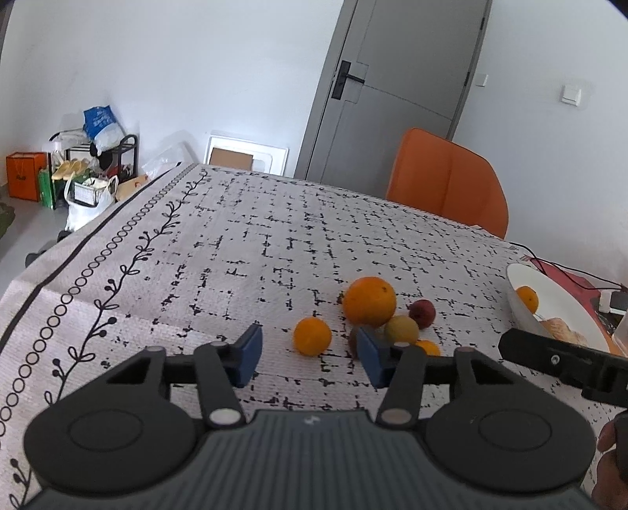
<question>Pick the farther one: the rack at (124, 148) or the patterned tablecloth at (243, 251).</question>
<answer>the rack</answer>
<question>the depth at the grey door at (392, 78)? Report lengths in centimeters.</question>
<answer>138.3cm</answer>
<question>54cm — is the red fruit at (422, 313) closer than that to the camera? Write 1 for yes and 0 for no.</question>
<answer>1</answer>
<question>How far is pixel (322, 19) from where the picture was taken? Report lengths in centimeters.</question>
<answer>117.7cm</answer>
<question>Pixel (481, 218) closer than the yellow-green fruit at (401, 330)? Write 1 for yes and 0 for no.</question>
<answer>0</answer>
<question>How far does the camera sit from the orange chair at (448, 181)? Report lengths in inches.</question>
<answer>31.4in</answer>
